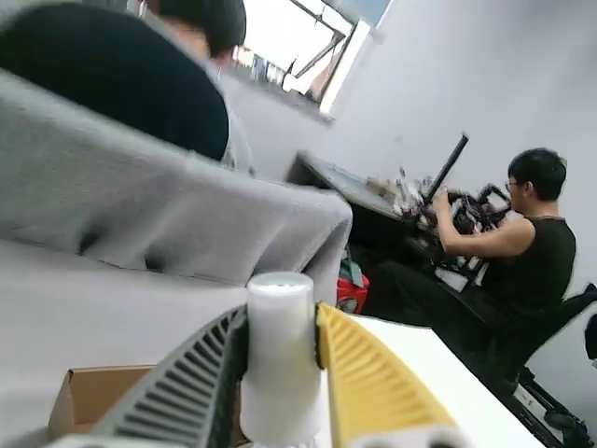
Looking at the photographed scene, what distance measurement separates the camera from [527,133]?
8.647 ft

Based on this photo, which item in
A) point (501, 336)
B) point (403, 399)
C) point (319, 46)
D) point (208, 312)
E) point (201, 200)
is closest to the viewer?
point (403, 399)

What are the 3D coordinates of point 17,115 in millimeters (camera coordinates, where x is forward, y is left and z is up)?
(304, 204, 79)

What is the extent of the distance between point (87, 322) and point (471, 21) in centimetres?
245.5

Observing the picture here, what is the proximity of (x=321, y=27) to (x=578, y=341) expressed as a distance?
6.656 feet

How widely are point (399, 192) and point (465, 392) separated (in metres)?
1.494

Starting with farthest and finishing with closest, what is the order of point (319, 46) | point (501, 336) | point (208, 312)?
point (319, 46) → point (501, 336) → point (208, 312)

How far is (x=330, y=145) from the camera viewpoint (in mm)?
2282

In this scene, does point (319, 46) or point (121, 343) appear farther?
point (319, 46)

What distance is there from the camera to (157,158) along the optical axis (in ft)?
1.172

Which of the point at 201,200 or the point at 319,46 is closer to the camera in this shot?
the point at 201,200

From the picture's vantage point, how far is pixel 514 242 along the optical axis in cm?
139.7

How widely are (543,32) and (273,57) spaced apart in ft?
5.221

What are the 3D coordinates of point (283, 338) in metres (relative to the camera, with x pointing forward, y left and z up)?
(0.120, 0.005, -0.032)

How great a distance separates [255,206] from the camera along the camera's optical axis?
0.444 m

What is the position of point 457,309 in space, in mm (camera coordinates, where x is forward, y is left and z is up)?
(1413, -528, -283)

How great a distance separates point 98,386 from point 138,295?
0.645 ft

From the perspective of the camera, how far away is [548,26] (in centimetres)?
239.4

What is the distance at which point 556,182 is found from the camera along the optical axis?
1383mm

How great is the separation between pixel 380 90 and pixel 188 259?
6.517 feet

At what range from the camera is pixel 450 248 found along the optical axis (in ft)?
5.047

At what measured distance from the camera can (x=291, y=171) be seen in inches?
89.29
